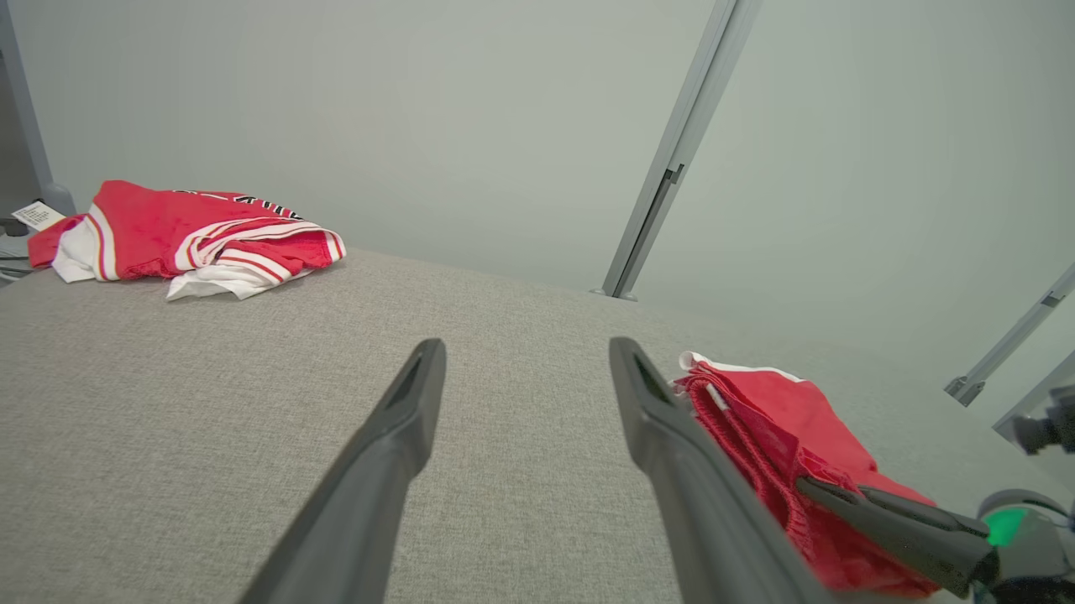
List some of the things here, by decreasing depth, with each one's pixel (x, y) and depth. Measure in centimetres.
- red white jersey: [212, 242], 34.6 cm
- red white jersey: [778, 428], 25.6 cm

